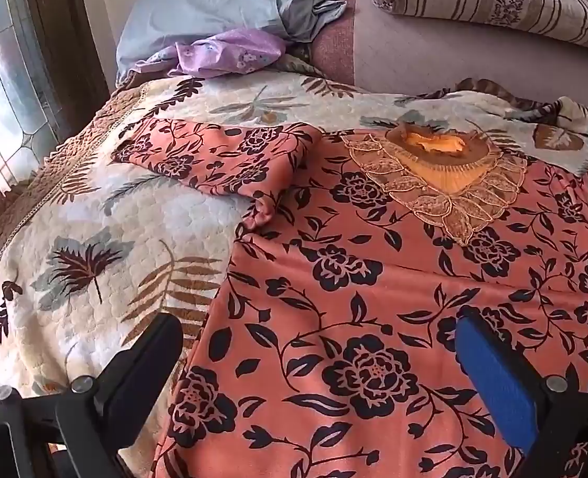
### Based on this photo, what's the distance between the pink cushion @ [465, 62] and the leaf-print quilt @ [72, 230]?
Straight line: 0.772 metres.

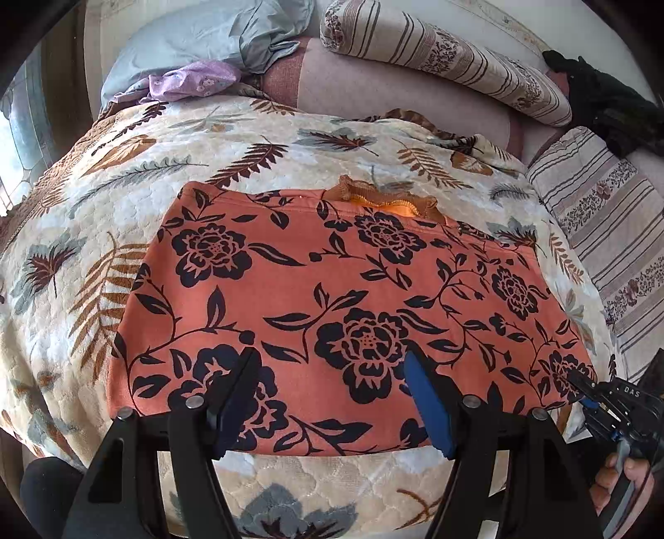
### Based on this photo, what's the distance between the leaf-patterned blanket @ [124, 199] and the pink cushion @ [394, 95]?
Straight line: 0.610 metres.

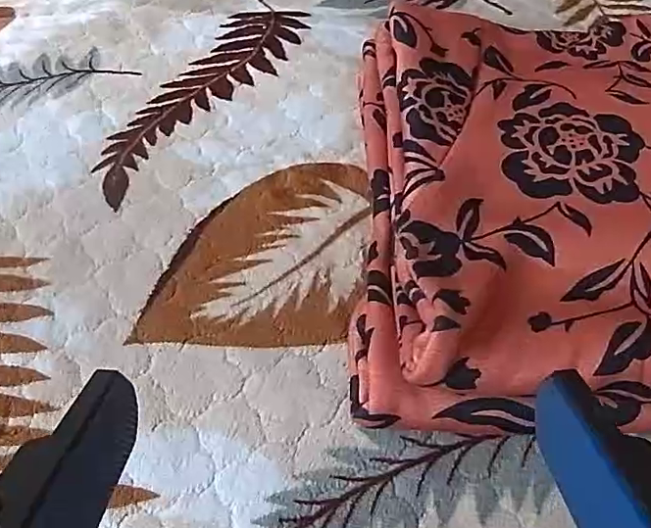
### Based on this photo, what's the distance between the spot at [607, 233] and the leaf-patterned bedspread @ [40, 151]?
Straight line: 0.320 metres.

